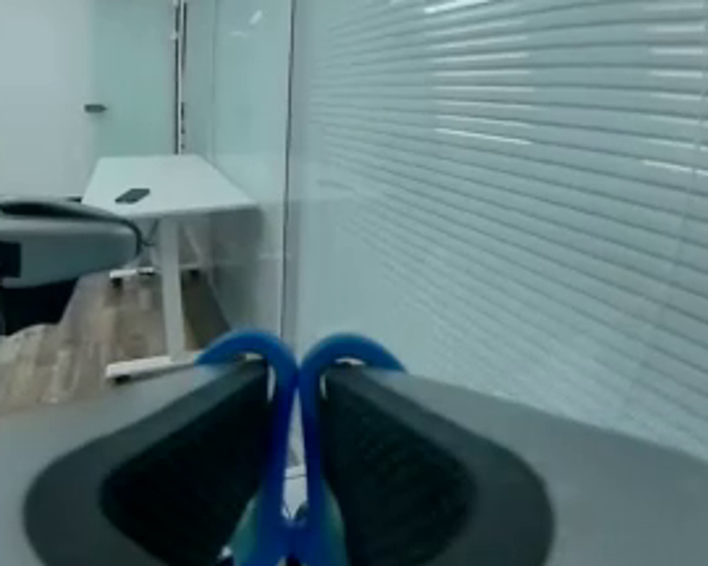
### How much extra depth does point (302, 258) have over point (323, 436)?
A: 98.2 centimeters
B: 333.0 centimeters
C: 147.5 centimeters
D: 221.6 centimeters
A: 98.2 centimeters

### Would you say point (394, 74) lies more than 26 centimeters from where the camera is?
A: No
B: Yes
B: Yes

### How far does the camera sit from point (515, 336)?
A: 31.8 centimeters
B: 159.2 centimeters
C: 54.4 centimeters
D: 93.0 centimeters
C: 54.4 centimeters

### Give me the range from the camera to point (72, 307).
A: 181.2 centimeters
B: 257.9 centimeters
A: 181.2 centimeters

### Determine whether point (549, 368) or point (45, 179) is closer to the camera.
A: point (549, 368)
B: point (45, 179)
A: point (549, 368)

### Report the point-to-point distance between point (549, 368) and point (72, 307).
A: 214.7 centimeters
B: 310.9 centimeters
A: 214.7 centimeters

